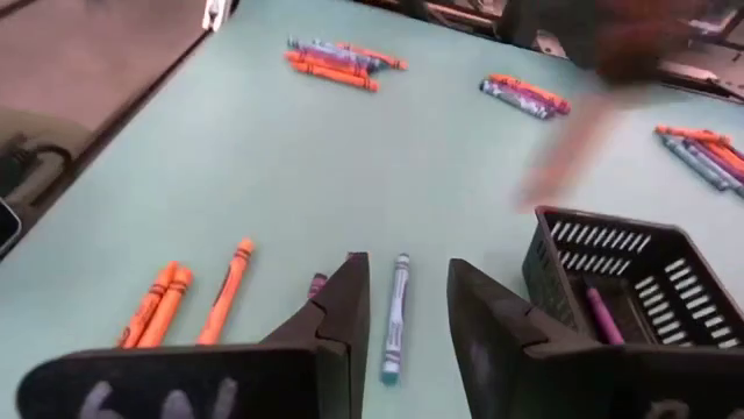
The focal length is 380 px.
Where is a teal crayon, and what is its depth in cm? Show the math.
Location: (395, 314)
Edges: (390, 385), (400, 253)
Apparent span = √((400 − 390)² + (385 − 253)²) = 132 px
Physical span ≈ 8.3 cm
Depth = focal length × physical span ÷ apparent span = 380 × 8.3 ÷ 132 = 23.9 cm
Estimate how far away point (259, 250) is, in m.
0.24
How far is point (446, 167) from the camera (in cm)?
33.3
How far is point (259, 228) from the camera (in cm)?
25.0
